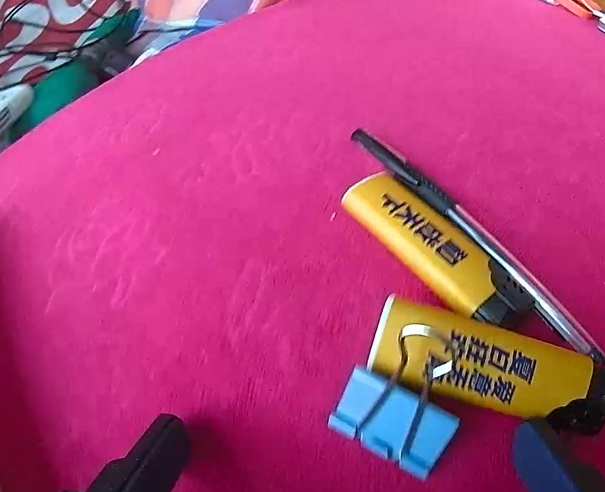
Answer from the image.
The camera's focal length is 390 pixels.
Is it the surface at (307, 236) or the surface at (366, 377) that's farther from the camera? Answer in a sentence. The surface at (307, 236) is farther.
Which of these is closer to the viewer: the surface at (318, 266) or the surface at (180, 61)? Answer in a sentence. The surface at (318, 266) is closer.
How far away does the surface at (137, 191) sit from the point where this was shot? Tell me briefly. 18.5 centimetres from the camera.
How much distance lies between the surface at (137, 191) and the surface at (180, 61), point to point? Answer in a sentence. That's roughly 15.8 centimetres.
